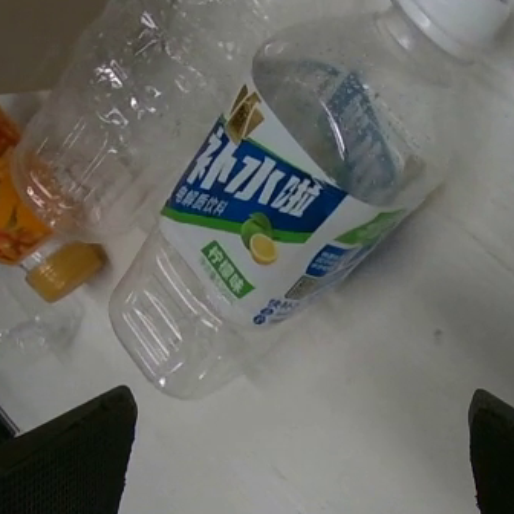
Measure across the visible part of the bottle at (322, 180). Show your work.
Actual span ≈ 6.5 cm
Edge pixels: (237, 93), (380, 239)
Apparent span = sqrt((380 - 237)^2 + (239 - 93)^2) = 204 px
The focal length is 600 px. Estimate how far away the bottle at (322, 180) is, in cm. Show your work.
Distance from the camera = focal length * actual span / apparent span = 600 * 6.5 / 204 = 19.1 cm
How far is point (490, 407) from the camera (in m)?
0.131
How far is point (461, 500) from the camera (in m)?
0.262
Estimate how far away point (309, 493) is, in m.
0.319
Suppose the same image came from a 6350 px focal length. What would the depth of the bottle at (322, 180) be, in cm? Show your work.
Distance from the camera = focal length * actual span / apparent span = 6350 * 6.5 / 204 = 202.3 cm
